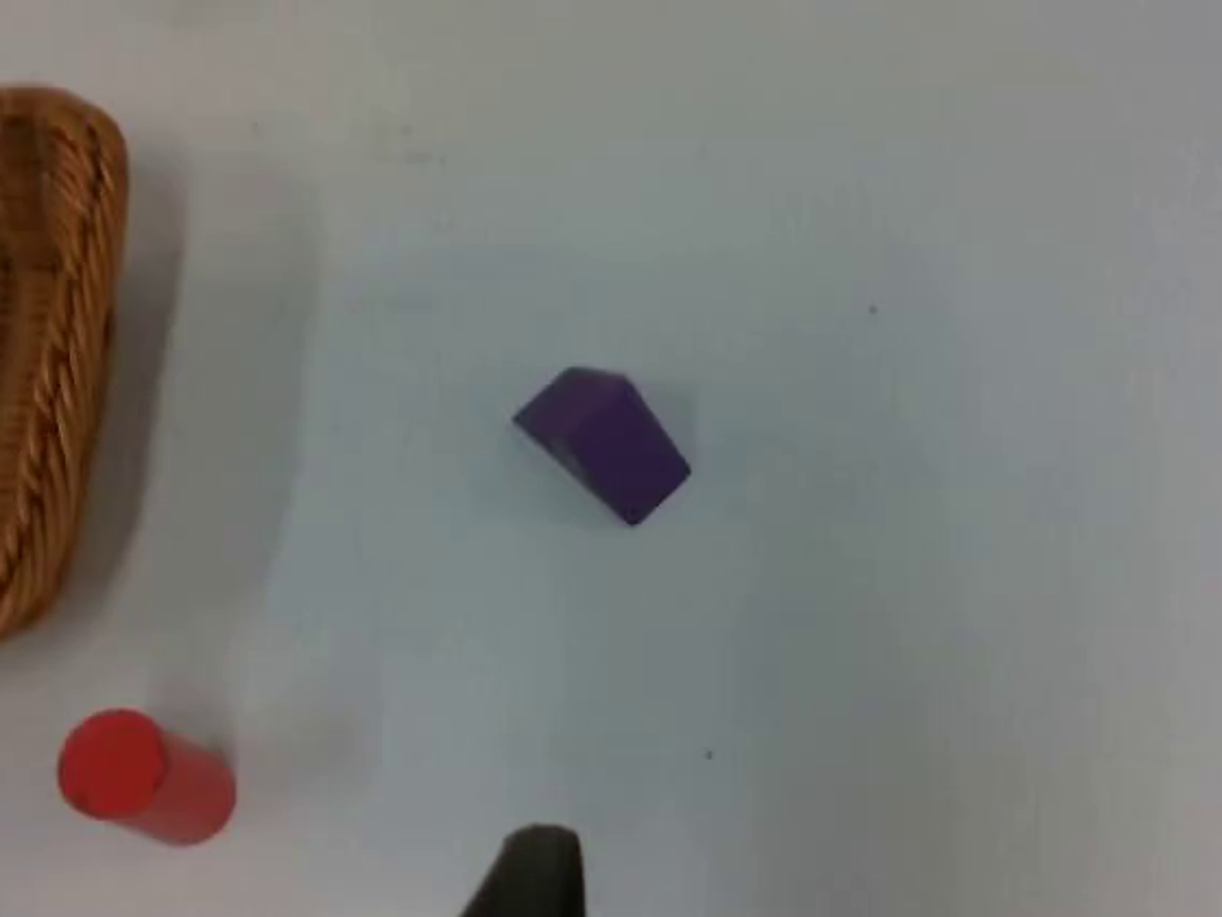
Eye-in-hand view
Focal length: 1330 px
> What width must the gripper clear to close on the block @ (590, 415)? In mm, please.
32
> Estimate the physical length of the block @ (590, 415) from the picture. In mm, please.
56
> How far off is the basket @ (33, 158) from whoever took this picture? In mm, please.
445
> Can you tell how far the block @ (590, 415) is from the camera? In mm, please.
412
